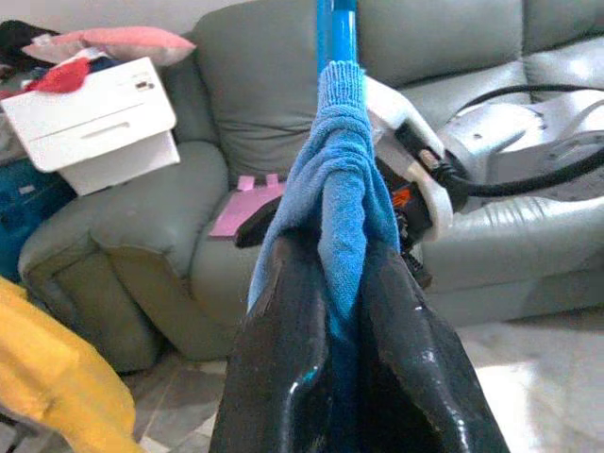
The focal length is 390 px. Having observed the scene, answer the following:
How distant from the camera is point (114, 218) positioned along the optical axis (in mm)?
883

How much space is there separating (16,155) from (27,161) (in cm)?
2.9

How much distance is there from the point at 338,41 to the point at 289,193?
0.147 feet

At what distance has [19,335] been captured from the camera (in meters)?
0.601

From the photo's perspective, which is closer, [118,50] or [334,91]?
[334,91]

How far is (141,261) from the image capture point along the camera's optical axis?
88.7cm

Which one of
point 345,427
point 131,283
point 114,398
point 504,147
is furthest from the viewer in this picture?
point 131,283

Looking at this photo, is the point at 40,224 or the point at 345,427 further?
the point at 40,224

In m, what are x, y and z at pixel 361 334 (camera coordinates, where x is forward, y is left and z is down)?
(0.065, -0.010, 0.019)

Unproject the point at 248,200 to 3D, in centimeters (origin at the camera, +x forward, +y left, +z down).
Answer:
(112.2, 16.7, -7.0)

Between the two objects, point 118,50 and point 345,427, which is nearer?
point 345,427

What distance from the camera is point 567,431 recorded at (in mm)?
853

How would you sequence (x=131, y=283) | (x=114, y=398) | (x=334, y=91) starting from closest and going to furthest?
(x=334, y=91) → (x=114, y=398) → (x=131, y=283)

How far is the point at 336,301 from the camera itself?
0.068m

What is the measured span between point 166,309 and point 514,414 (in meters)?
0.884

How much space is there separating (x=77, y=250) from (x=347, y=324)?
98.2cm

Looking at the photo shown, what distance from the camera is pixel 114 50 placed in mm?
1071

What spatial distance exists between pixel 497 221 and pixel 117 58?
1.089 metres

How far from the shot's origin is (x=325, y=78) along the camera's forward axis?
9.7cm

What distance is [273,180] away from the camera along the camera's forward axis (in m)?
1.225

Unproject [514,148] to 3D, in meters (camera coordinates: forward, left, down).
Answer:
(0.237, -0.131, -0.047)

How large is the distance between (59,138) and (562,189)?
1.051m

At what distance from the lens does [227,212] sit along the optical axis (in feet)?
3.426
